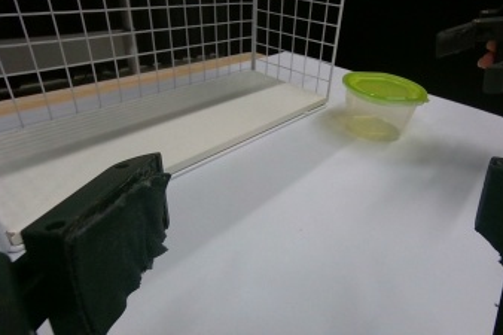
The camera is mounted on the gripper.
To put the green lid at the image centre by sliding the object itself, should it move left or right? left
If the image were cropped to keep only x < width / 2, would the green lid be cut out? yes
